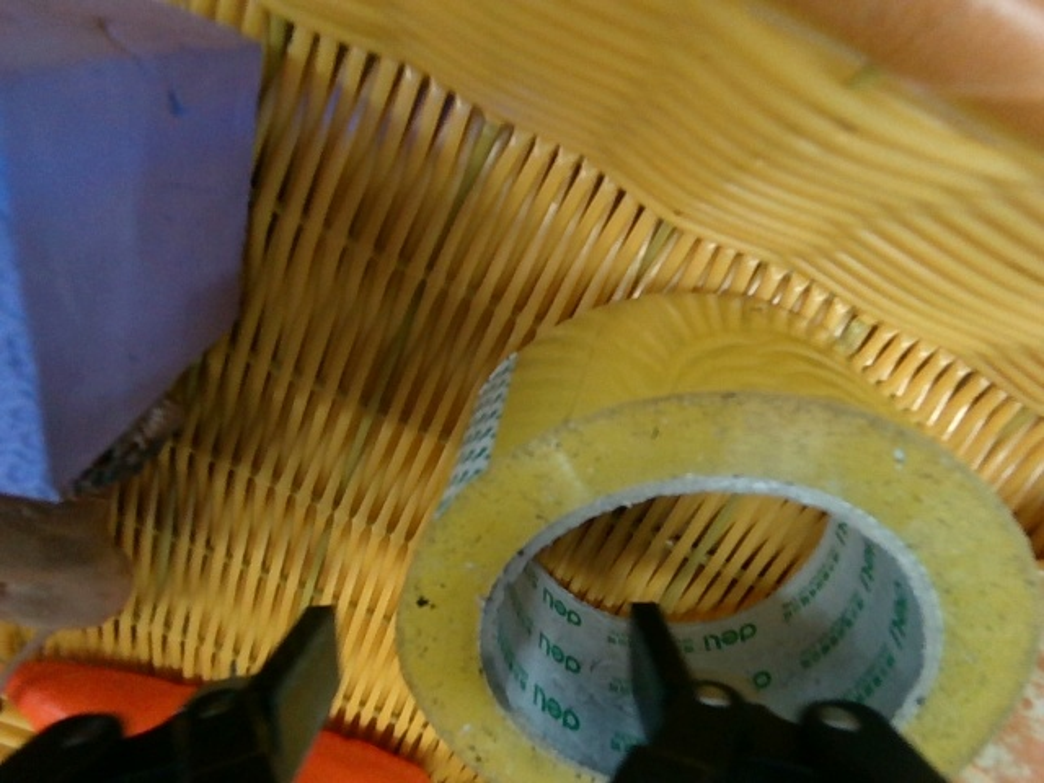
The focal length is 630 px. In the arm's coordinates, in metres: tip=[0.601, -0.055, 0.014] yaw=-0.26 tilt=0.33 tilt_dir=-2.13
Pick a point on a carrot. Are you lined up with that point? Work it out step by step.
Carrot: pixel (49, 692)
Where the gripper would land: (484, 623)
Error right in the image ≈ -0.131 m
Error up in the image ≈ -0.035 m
Image right, in the arm's axes = (cos(yaw), sin(yaw)) = (cos(-0.26), sin(-0.26)) = (0.966, -0.257)
Image up, in the arm's axes = (-sin(yaw), cos(yaw)) = (0.257, 0.966)
Move = error right × image right + error up × image up = -0.131 × (0.966, -0.257) + (-0.035) × (0.257, 0.966) = (-0.136, 0.000) m
Target = tip + move = (0.601, -0.055) + (-0.136, 0.000) = (0.465, -0.055) m
Distance to move = √((-0.136)² + 0.000²) = 0.136 m
Lined up (within 0.02 m)? 0.136 ≥ 0.02, so no
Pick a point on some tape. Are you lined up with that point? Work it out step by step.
Tape: pixel (702, 398)
Where the gripper would land: (484, 623)
Error right in the image ≈ 0.041 m
Error up in the image ≈ 0.084 m
Image right, in the arm's axes = (cos(yaw), sin(yaw)) = (cos(-0.26), sin(-0.26)) = (0.966, -0.257)
Image up, in the arm's axes = (-sin(yaw), cos(yaw)) = (0.257, 0.966)
Move = error right × image right + error up × image up = 0.041 × (0.966, -0.257) + 0.084 × (0.257, 0.966) = (0.061, 0.071) m
Target = tip + move = (0.601, -0.055) + (0.061, 0.071) = (0.662, 0.016) m
Distance to move = √(0.061² + 0.071²) = 0.094 m
Lined up (within 0.02 m)? 0.094 ≥ 0.02, so no
